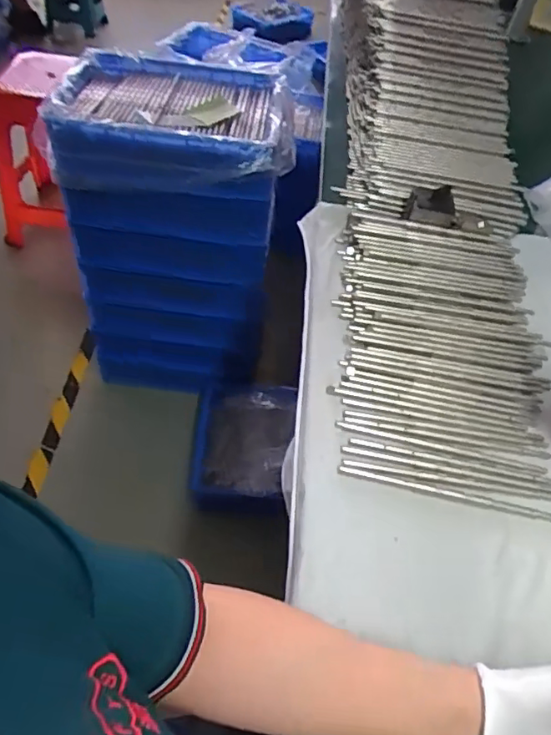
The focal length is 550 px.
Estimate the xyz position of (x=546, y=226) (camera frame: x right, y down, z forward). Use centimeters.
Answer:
(43.5, -22.6, 88.8)

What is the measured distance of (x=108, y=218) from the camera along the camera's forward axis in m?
1.075

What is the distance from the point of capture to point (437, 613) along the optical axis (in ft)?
1.458

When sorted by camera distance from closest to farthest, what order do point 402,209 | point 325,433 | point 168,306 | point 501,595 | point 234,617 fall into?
1. point 234,617
2. point 501,595
3. point 325,433
4. point 402,209
5. point 168,306

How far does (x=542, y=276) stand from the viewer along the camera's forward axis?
0.744 meters

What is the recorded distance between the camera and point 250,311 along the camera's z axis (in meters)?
1.241

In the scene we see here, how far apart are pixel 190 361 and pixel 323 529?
35.98 inches

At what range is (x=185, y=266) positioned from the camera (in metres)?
1.171

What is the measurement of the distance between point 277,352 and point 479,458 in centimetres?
78.3

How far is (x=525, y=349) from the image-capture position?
25.72 inches

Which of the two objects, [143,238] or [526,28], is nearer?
[143,238]

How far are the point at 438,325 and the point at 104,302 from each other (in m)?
0.836

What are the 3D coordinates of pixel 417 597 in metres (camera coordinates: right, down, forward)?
(0.117, 0.189, 0.454)

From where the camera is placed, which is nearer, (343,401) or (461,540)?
(461,540)

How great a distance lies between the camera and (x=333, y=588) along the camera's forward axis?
0.452 meters

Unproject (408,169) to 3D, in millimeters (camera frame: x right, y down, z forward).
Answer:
(202, -301, 838)

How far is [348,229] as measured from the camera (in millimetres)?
745

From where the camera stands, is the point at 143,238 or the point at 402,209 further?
the point at 143,238

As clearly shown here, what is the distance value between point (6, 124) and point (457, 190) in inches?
52.66

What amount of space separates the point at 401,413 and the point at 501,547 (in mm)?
156

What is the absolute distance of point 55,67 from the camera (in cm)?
155.2

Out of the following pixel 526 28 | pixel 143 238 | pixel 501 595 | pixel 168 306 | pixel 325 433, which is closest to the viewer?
pixel 501 595

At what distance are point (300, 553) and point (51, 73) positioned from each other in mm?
1598
